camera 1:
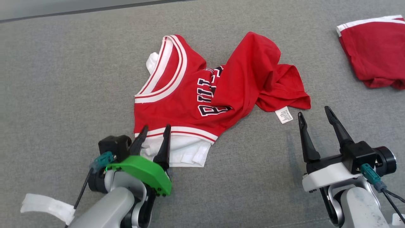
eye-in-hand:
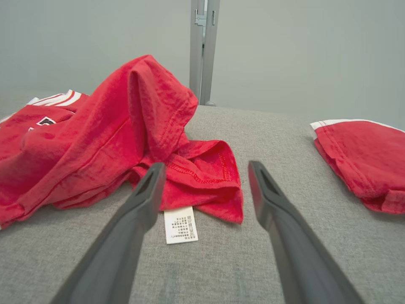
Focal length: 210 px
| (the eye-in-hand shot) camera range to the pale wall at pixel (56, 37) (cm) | 62.0 |
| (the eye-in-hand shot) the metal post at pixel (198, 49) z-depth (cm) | 62.1 |
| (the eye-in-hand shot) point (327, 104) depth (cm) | 69.3 |
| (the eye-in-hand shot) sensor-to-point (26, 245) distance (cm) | 15.5 |
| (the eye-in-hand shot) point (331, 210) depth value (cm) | 20.7 |
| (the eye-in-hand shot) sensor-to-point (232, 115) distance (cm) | 37.2 |
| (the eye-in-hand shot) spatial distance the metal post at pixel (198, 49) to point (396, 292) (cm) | 64.4 |
